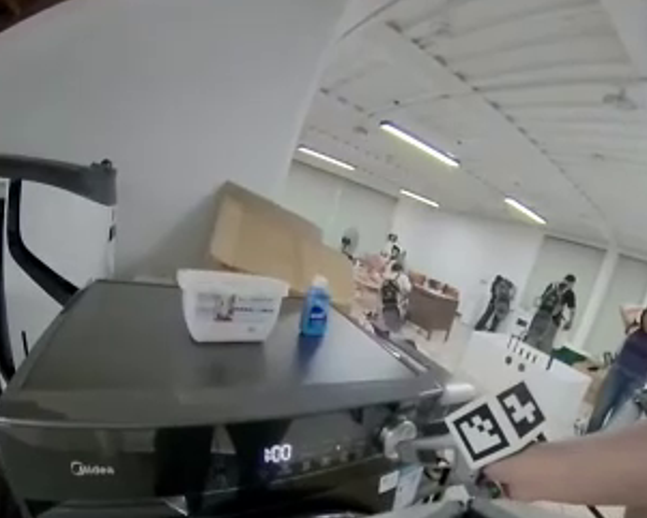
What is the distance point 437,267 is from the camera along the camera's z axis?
523.8 cm

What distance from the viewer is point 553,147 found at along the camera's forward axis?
9.391 ft

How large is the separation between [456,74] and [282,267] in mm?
2456

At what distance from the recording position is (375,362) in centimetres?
56.3

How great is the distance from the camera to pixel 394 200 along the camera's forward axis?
18.647ft

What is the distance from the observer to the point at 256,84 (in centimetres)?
166.1

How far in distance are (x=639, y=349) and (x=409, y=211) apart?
434.6 centimetres

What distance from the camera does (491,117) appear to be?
2976mm

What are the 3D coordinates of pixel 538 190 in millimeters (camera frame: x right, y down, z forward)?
(2915, -1149, 4017)

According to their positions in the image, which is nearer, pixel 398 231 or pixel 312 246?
pixel 312 246

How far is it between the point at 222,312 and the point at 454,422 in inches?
14.92

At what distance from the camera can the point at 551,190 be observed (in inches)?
149.77

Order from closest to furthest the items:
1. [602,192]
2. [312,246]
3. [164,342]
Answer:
[164,342] < [312,246] < [602,192]

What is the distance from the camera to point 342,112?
4.619 meters

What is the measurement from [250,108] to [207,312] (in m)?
1.436

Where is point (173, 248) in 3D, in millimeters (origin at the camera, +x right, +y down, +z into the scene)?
(-714, -68, 1643)

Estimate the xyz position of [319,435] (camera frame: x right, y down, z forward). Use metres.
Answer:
(-0.017, 0.215, 0.378)

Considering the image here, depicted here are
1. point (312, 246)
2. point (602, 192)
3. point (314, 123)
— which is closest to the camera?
point (312, 246)

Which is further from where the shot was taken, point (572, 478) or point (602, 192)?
point (602, 192)

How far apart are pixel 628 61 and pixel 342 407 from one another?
2.404 meters

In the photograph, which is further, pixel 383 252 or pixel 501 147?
pixel 383 252

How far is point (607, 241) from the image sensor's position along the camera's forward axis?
12.089 ft

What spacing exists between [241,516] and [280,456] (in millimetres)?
98
